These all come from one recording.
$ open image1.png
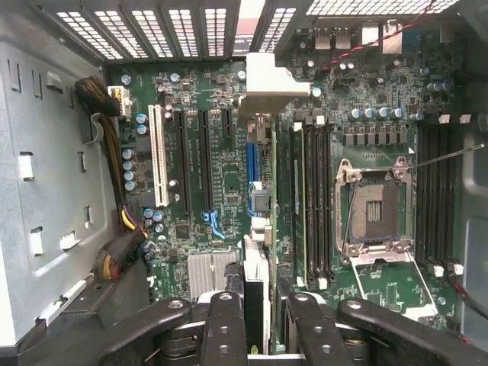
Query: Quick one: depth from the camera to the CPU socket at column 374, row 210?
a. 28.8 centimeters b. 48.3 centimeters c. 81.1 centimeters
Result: a. 28.8 centimeters
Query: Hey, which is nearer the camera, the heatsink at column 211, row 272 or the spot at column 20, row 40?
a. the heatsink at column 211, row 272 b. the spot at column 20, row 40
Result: b. the spot at column 20, row 40
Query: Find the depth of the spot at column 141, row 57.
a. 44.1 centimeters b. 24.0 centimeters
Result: b. 24.0 centimeters
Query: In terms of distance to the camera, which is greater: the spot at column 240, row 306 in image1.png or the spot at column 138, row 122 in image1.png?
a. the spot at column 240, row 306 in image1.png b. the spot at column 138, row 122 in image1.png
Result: b. the spot at column 138, row 122 in image1.png
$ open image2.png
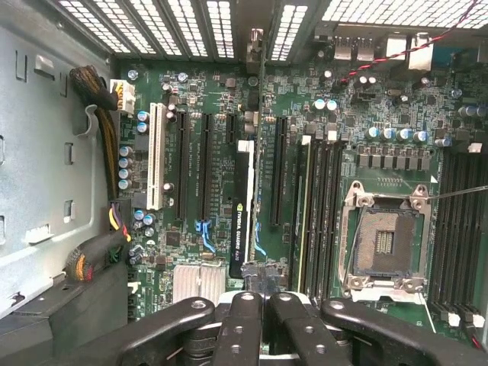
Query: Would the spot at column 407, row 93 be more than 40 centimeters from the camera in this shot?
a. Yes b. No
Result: b. No
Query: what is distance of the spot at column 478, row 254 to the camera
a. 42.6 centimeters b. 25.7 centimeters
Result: b. 25.7 centimeters
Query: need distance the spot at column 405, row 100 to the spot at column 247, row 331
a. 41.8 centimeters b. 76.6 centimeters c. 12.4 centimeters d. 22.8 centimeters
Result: d. 22.8 centimeters
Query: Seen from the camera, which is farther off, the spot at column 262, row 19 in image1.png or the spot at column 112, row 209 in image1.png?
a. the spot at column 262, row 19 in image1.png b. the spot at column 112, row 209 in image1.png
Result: b. the spot at column 112, row 209 in image1.png
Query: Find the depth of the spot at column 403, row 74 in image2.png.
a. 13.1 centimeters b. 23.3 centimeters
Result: b. 23.3 centimeters
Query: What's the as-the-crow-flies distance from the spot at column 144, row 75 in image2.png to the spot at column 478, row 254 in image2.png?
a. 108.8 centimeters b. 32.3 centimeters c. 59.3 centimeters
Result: b. 32.3 centimeters
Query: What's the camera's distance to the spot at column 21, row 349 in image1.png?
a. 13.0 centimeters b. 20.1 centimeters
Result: a. 13.0 centimeters
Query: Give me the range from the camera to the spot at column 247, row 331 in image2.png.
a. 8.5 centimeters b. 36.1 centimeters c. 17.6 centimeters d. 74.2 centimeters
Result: a. 8.5 centimeters
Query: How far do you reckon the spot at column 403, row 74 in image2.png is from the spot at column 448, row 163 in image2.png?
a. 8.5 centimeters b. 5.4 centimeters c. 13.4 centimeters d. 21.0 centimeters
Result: a. 8.5 centimeters
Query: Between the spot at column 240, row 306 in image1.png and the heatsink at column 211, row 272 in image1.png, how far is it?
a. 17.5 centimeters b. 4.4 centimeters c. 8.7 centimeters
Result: a. 17.5 centimeters
